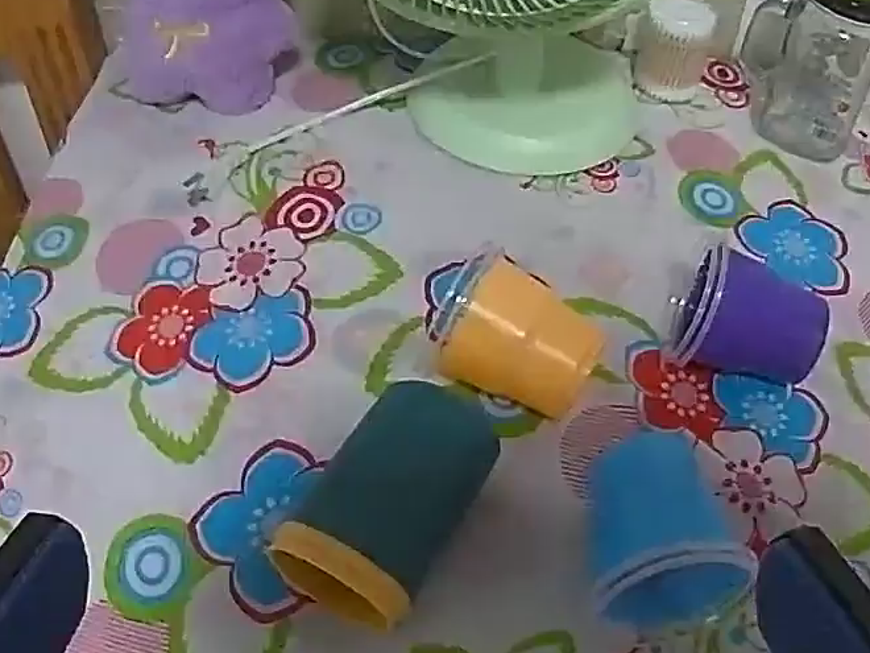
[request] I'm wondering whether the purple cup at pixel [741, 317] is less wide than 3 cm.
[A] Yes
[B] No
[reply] B
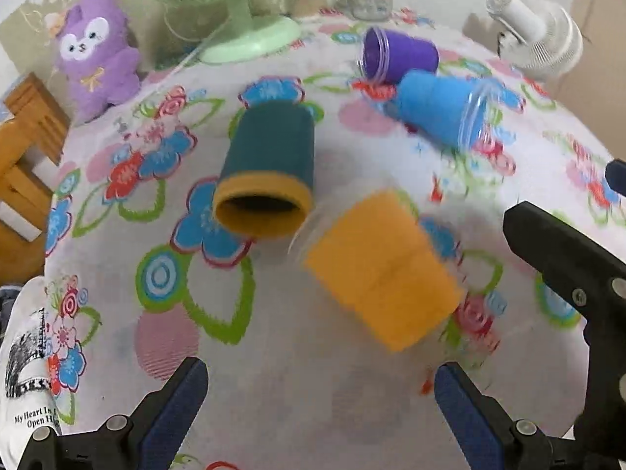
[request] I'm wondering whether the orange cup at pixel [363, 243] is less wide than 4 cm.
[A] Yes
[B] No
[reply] B
